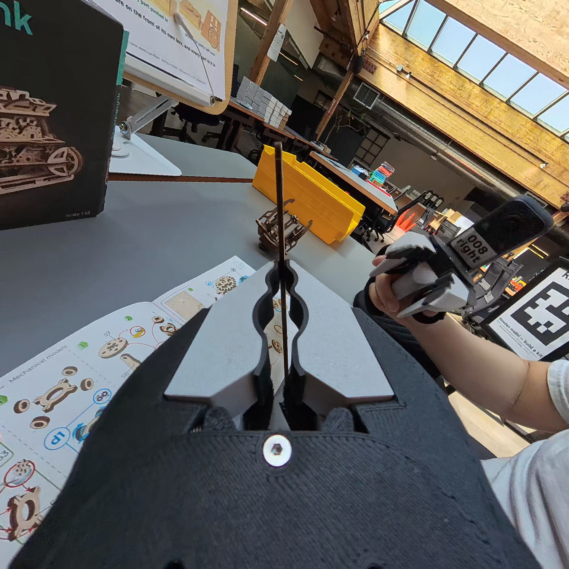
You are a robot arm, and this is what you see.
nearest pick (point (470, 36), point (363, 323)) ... Point (363, 323)
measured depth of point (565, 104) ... 448.5 centimetres
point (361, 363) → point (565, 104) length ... 766.6 centimetres
